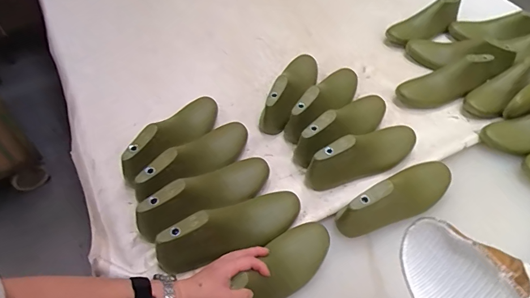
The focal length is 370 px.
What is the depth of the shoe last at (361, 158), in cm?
73.0
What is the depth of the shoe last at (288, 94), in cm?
84.7
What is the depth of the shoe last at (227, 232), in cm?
61.6
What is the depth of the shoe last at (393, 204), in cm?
67.2
